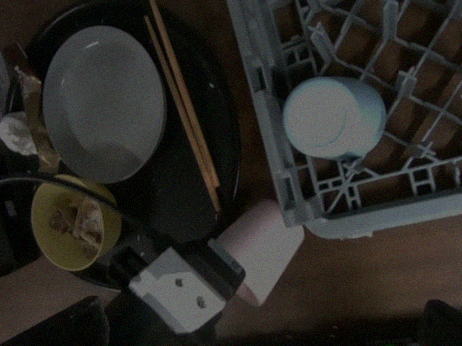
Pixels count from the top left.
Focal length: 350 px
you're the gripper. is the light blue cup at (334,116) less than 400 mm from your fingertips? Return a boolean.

true

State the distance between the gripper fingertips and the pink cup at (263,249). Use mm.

Right now, the pink cup at (263,249) is 212 mm from the gripper tips.

